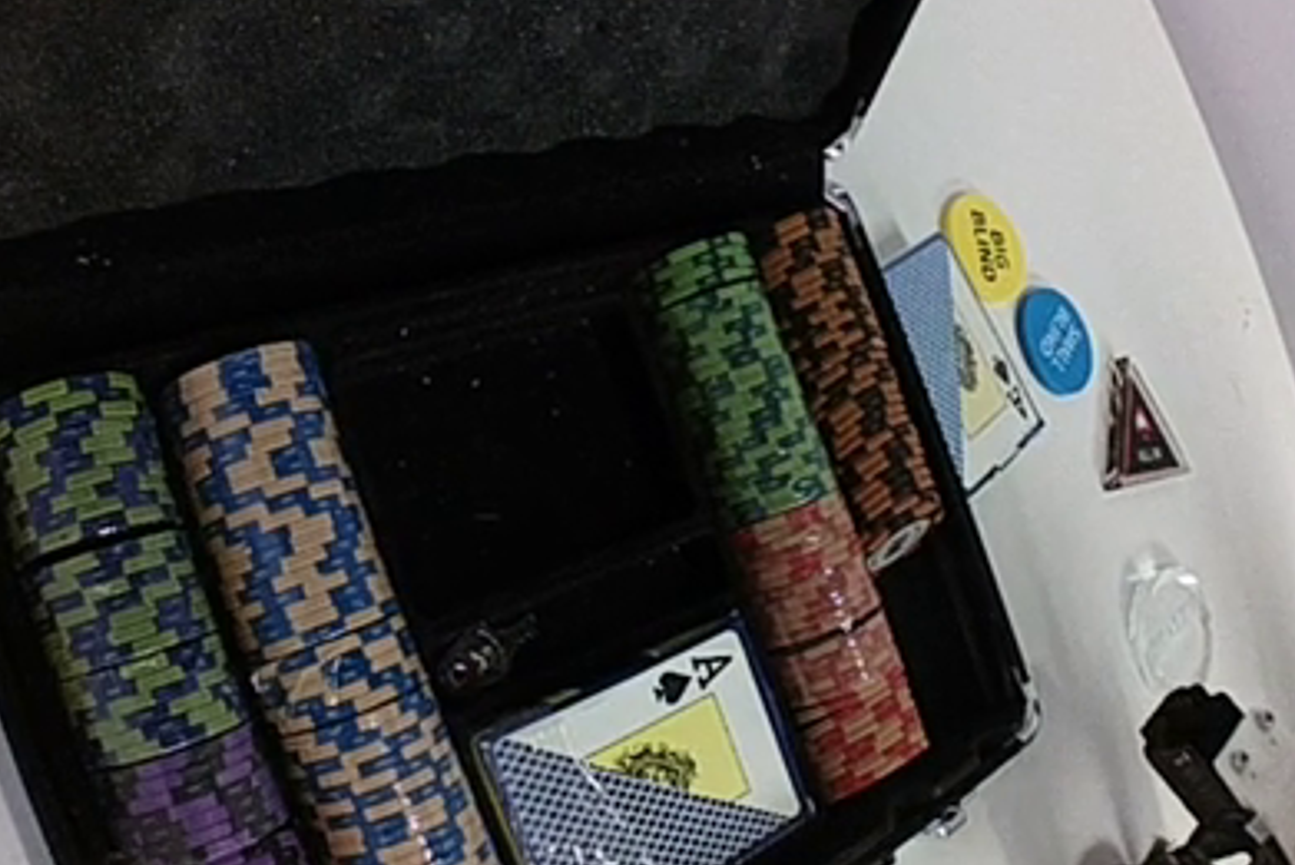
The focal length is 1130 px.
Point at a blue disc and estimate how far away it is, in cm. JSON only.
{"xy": [1051, 343], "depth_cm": 48.3}
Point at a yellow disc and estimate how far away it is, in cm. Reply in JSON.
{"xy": [978, 243], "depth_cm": 47.4}
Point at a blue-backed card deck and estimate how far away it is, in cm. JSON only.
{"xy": [611, 856], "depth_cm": 27.4}
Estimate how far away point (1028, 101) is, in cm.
54.2
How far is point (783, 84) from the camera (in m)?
0.357
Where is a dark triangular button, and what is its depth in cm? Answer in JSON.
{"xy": [1137, 425], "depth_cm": 50.7}
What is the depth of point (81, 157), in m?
0.223
